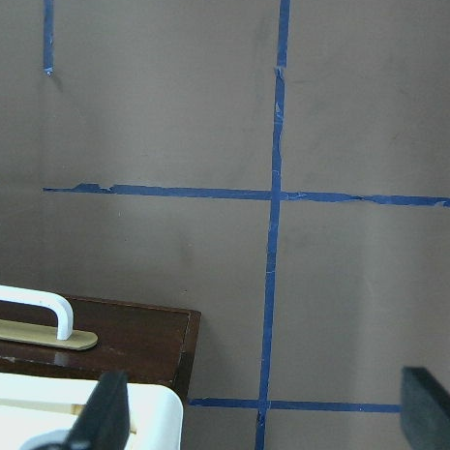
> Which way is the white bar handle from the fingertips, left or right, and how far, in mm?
Just about 146 millimeters left.
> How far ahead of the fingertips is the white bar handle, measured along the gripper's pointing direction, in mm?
That'd be 175 millimeters.
